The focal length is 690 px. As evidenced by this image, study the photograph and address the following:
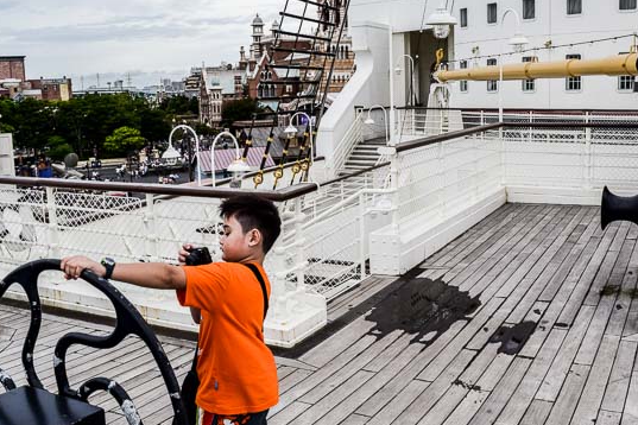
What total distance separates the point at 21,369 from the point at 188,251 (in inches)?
114

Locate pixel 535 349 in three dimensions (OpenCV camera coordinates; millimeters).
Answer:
(1435, 910, 4519)

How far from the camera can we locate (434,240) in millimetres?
7142

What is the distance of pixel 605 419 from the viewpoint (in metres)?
3.48

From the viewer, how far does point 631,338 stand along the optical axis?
4606 millimetres

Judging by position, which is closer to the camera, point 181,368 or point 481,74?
point 181,368

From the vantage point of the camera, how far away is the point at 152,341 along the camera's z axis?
189 cm

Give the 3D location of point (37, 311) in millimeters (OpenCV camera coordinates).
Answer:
(-842, 296, 2135)

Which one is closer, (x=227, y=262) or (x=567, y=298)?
(x=227, y=262)

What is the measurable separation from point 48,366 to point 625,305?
4233mm

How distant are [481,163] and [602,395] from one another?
5.75m

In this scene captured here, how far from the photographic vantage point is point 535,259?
6809 millimetres

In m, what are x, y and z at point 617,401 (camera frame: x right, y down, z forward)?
(1.62, 1.03, 3.68)

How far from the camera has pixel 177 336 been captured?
4.98 meters

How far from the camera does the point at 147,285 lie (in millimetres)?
1782

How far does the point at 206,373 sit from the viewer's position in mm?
2306

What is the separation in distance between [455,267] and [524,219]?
2.61m

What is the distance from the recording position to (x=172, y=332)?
5.05 meters

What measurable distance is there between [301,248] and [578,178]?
264 inches

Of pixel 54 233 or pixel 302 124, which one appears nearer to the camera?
pixel 54 233

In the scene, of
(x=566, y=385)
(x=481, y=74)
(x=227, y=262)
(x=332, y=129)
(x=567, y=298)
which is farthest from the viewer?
(x=332, y=129)

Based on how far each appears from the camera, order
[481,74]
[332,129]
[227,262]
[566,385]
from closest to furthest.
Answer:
[227,262]
[566,385]
[481,74]
[332,129]

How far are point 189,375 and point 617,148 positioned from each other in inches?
492
